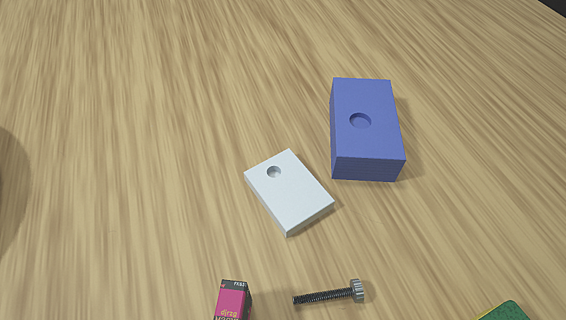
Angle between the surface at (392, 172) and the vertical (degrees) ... 0
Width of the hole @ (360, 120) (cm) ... 1.8
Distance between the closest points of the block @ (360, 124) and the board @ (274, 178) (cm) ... 1.6
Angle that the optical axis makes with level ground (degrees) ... 54
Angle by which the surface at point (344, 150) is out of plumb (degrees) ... 90
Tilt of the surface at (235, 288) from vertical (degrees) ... 90
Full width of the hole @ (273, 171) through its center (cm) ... 1.1
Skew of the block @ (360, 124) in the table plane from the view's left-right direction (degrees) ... 86
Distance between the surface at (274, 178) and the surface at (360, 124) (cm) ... 8.3
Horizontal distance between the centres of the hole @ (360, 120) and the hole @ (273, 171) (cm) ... 7.8
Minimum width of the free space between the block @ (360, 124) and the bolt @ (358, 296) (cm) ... 8.1
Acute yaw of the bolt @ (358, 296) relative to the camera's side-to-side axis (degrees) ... 8
